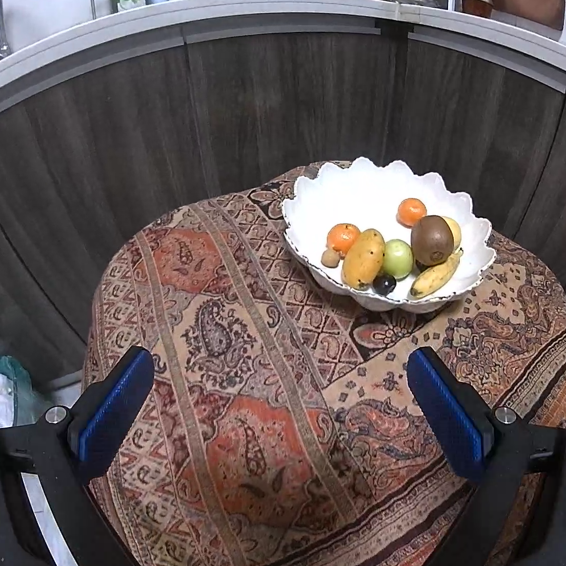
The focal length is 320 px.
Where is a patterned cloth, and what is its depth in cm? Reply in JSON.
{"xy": [233, 374], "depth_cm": 30.4}
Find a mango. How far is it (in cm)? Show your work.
Location: (364, 257)
Opposite edges: (346, 252), (382, 265)
Span in pixels = sqrt((382 - 346)^2 + (265 - 252)^2) = 38 px
True span ≈ 4.4 cm
Distance = focal length * true span / span in pixels = 320 * 4.4 / 38 = 37.1 cm
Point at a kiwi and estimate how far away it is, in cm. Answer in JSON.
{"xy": [432, 239], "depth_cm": 33.1}
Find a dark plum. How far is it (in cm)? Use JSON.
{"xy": [384, 283], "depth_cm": 35.3}
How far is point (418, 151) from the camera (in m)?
0.624
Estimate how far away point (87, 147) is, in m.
0.409
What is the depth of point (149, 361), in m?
0.104
